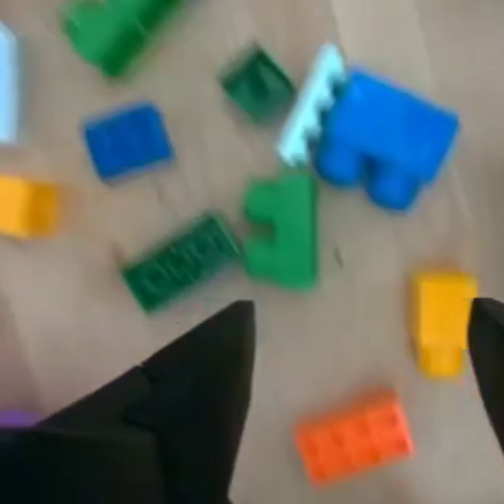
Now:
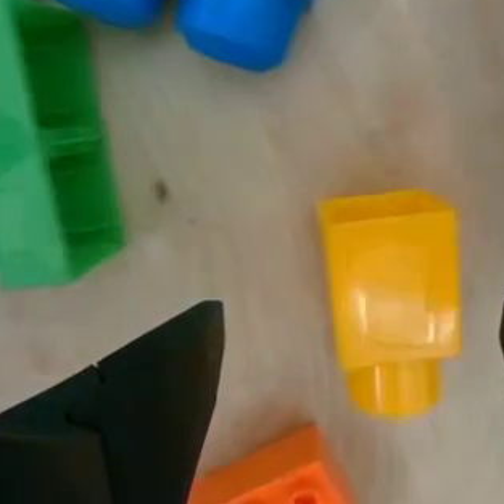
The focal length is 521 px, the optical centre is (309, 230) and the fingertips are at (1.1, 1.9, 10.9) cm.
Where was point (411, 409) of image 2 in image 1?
[447, 373]
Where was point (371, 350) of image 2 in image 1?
[432, 341]
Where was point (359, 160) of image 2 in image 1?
[433, 256]
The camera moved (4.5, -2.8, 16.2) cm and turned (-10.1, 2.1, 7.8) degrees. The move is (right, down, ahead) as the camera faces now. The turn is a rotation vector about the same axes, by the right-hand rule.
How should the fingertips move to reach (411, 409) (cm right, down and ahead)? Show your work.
Same point in image 1: (447, 373)
Lens distortion: small
Corrected for the turn = (447, 373) rotated by (10.1, -2.1, -7.8) degrees = (434, 259)
Shift in y = 259 - 409 = -150 px
Pixels from centre = 259 - 230 = 29 px
Depth = (focal length * move down - pixels from centre * move ahead) / shift = (521 * (-2.8) - 29 * 16.2) / (-150) = (-1458.8 - 469.8) / (-150) = -1928.6 / (-150) = 12.9 cm
Right of the camera = (x - centre x) * depth / focal length = (411 - 309) * 12.9 / 521 = 2.5 cm
Down from the camera = (y - centre y) * depth / focal length = (409 - 230) * 12.9 / 521 = 4.4 cm
From the fingertips = (right, down, depth) - fingertips = (2.5, 4.4, 12.9) - (1.1, 1.9, 10.9) = (1.4, 2.5, 2.0) cm
Would the fingertips close on that exact spot? no
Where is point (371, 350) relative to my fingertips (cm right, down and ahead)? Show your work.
Same point in image 1: (432, 341)
Lens distortion: small
Corrected for the turn = (432, 341) rotated by (10.1, -2.1, -7.8) degrees = (417, 231)
Shift in y = 231 - 350 = -119 px
Pixels from centre = 231 - 230 = 1 px
Depth = (focal length * move down - pixels from centre * move ahead) / shift = (521 * (-2.8) - 1 * 16.2) / (-119) = (-1458.8 - 16.2) / (-119) = -1475 / (-119) = 12.4 cm
Right of the camera = (x - centre x) * depth / focal length = (371 - 309) * 12.4 / 521 = 1.5 cm
Down from the camera = (y - centre y) * depth / focal length = (350 - 230) * 12.4 / 521 = 2.9 cm
From the fingertips = (right, down, depth) - fingertips = (1.5, 2.9, 12.4) - (1.1, 1.9, 10.9) = (0.4, 1.0, 1.5) cm
Would the fingertips close on that exact spot? maybe
